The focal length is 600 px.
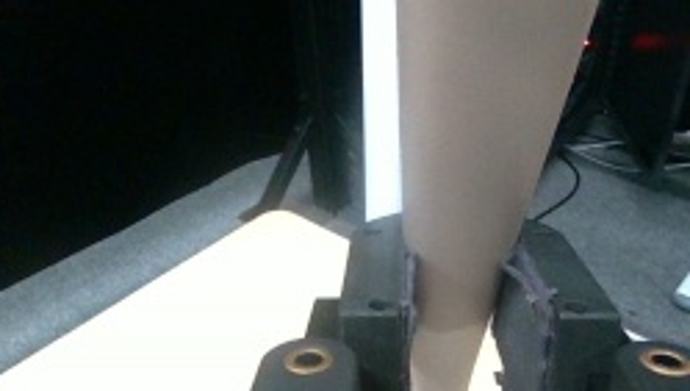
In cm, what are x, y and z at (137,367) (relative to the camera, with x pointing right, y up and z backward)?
(-17.1, -14.3, -50.2)

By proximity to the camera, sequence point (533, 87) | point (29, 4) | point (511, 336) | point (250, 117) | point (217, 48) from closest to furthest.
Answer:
point (533, 87) → point (511, 336) → point (29, 4) → point (217, 48) → point (250, 117)

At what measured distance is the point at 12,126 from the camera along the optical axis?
1.30 meters

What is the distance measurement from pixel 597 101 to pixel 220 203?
129.7cm

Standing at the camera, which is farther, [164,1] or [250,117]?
[250,117]

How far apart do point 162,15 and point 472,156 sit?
1.46 metres

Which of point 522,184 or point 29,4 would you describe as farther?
point 29,4

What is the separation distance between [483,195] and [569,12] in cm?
2.6

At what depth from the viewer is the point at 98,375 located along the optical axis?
497 millimetres

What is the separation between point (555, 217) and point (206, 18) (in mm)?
1027

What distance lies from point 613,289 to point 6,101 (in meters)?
1.36

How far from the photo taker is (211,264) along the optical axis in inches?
24.22

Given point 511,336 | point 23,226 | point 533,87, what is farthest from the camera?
point 23,226

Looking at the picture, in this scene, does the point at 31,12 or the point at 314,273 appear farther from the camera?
the point at 31,12

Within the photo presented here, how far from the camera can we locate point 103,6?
4.363ft

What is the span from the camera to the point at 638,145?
5.767 ft

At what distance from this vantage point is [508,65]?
66 millimetres

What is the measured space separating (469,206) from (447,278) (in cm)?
1.5

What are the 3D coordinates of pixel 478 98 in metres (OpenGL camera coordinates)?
(0.015, 0.011, -0.069)

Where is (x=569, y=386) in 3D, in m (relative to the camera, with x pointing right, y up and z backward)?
(0.029, -0.025, -0.075)

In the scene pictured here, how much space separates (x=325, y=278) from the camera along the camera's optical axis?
585 mm

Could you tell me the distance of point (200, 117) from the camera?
1.58m

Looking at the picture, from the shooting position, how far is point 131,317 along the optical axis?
556 millimetres
